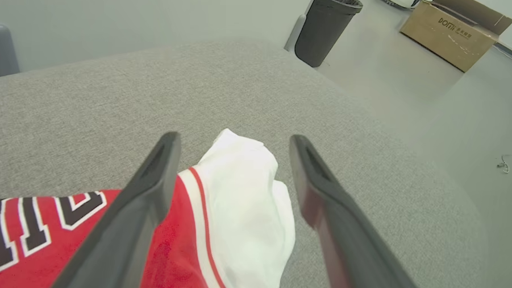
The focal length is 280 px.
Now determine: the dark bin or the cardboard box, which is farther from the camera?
cardboard box

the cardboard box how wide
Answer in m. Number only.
0.57

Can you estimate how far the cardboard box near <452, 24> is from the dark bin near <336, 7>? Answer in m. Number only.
1.45

